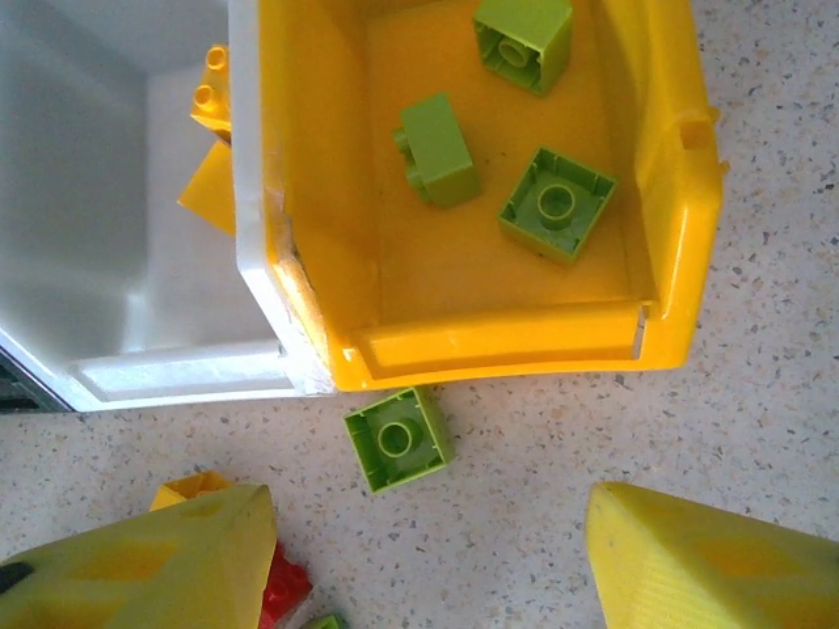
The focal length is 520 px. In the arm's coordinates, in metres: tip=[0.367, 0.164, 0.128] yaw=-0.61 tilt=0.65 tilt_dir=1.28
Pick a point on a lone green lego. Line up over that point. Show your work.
Lone green lego: pixel (399, 439)
Where the gripper would land: (497, 448)
Offset right in the image ≈ -0.035 m
Offset up in the image ≈ 0.005 m
Image right, in the arm's axes = (cos(yaw), sin(yaw)) = (cos(-0.61), sin(-0.61)) = (0.820, -0.573)
Image up, in the arm's axes = (-sin(yaw), cos(yaw)) = (0.573, 0.820)
Move = offset right × image right + offset up × image up = -0.035 × (0.820, -0.573) + 0.005 × (0.573, 0.820) = (-0.026, 0.024) m
New position = tip + move = (0.367, 0.164) + (-0.026, 0.024) = (0.341, 0.188) m
Distance to move = √((-0.026)² + 0.024²) = 0.035 m
Lined up before the move (within 0.02 m)? 0.035 ≥ 0.02, so no
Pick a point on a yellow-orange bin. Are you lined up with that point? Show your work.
Yellow-orange bin: pixel (675, 197)
Where the gripper would land: (497, 448)
Offset right in the image ≈ 0.056 m
Offset up in the image ≈ 0.068 m
Image right, in the arm's axes = (cos(yaw), sin(yaw)) = (cos(-0.61), sin(-0.61)) = (0.820, -0.573)
Image up, in the arm's axes = (-sin(yaw), cos(yaw)) = (0.573, 0.820)
Move = offset right × image right + offset up × image up = 0.056 × (0.820, -0.573) + 0.068 × (0.573, 0.820) = (0.085, 0.024) m
New position = tip + move = (0.367, 0.164) + (0.085, 0.024) = (0.452, 0.188) m
Distance to move = √(0.085² + 0.024²) = 0.088 m
Lined up (within 0.02 m)? 0.088 ≥ 0.02, so no
